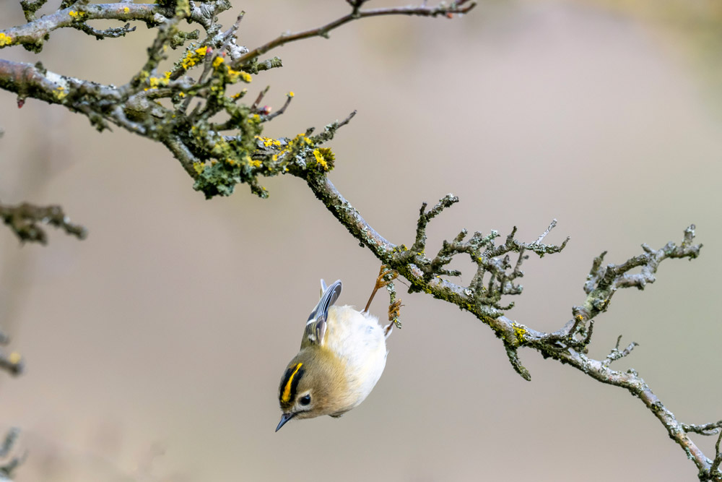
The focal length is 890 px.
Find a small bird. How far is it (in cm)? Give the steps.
Location: (336, 357)
Opposite edges: (277, 431), (390, 270)
Size in pixels = sqrt((390 - 277)^2 + (431 - 270)^2) = 197 px
Real size ≈ 8.5 cm
Distance from the camera = focal length * real size / size in pixels = 890 * 8.5 / 197 = 38.4 cm
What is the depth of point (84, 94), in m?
0.25
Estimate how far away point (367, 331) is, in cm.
40.1
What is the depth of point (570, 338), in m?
0.29
